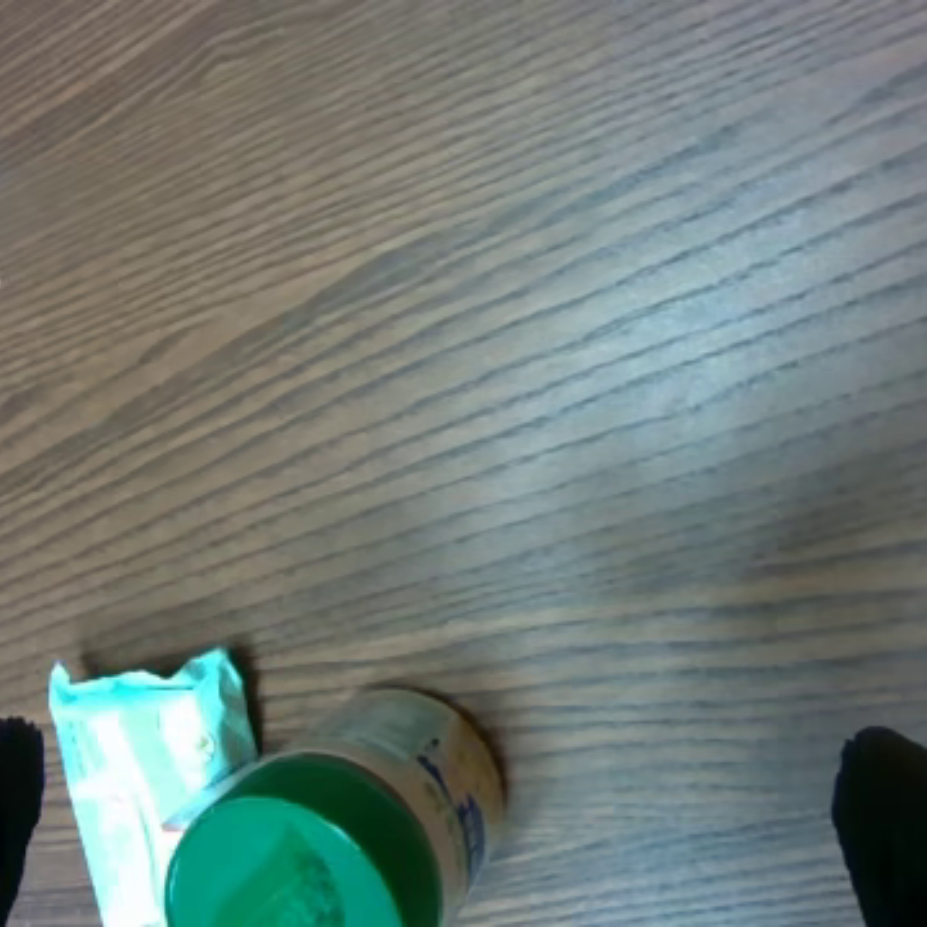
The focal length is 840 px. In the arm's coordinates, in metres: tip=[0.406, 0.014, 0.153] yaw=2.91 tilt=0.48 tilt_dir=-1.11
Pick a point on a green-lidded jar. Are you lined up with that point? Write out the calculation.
Green-lidded jar: at (348, 835)
Where the gripper would land: (616, 546)
Gap right in the image ~ -0.048 m
Gap up in the image ~ -0.055 m
Image right, in the arm's axes = (cos(yaw), sin(yaw)) = (cos(2.91), sin(2.91)) = (-0.973, 0.230)
Image up, in the arm's axes = (-sin(yaw), cos(yaw)) = (-0.230, -0.973)
Move = gap right * image right + gap up * image up = -0.048 * (-0.973, 0.230) + (-0.055) * (-0.230, -0.973) = (0.059, 0.042) m
Goal = tip + move = (0.406, 0.014) + (0.059, 0.042) = (0.465, 0.056) m
Distance to move = sqrt(0.059**2 + 0.042**2) = 0.072 m
Lined up (within 0.02 m)? 0.072 >= 0.02, so no
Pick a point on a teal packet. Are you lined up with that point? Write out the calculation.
Teal packet: at (153, 732)
Where the gripper would land: (616, 546)
Gap right in the image ~ -0.145 m
Gap up in the image ~ -0.066 m
Image right, in the arm's axes = (cos(yaw), sin(yaw)) = (cos(2.91), sin(2.91)) = (-0.973, 0.230)
Image up, in the arm's axes = (-sin(yaw), cos(yaw)) = (-0.230, -0.973)
Move = gap right * image right + gap up * image up = -0.145 * (-0.973, 0.230) + (-0.066) * (-0.230, -0.973) = (0.156, 0.031) m
Goal = tip + move = (0.406, 0.014) + (0.156, 0.031) = (0.562, 0.045) m
Distance to move = sqrt(0.156**2 + 0.031**2) = 0.159 m
Lined up (within 0.02 m)? 0.159 >= 0.02, so no
